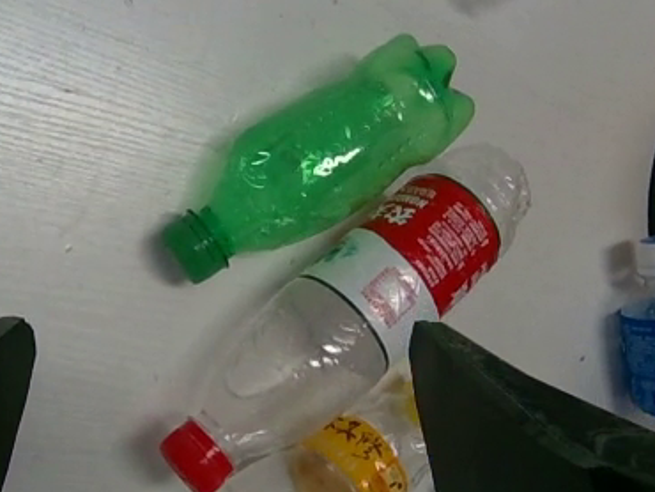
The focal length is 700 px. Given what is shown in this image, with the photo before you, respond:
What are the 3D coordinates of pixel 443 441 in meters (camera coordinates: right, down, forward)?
(0.021, 0.036, 0.130)

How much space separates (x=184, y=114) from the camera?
325mm

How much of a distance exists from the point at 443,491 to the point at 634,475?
62mm

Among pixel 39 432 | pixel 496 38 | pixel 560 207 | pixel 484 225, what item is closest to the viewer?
pixel 39 432

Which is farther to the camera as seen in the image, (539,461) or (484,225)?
(484,225)

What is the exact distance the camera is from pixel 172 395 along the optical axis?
32.6 centimetres

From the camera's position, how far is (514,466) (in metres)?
0.10

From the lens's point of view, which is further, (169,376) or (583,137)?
(583,137)

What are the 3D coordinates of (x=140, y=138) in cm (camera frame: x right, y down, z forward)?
(-8.6, -4.9, 31.4)

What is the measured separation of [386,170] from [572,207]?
0.20 metres

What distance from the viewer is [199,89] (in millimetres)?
329

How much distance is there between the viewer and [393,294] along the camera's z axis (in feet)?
1.05

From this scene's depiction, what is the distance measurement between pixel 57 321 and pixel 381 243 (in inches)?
5.97

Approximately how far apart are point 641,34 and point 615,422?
487 mm

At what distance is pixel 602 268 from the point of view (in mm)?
499

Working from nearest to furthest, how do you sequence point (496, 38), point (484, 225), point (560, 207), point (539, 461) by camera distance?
point (539, 461) < point (484, 225) < point (496, 38) < point (560, 207)

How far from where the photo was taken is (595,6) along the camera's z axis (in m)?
0.48

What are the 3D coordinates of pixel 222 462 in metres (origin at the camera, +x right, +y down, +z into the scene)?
(-0.046, 0.094, 0.296)

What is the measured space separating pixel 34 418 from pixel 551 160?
0.35 metres

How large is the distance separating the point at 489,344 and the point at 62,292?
0.26 m

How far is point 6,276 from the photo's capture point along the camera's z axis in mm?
282

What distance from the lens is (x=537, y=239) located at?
1.518ft

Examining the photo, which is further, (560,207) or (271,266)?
(560,207)
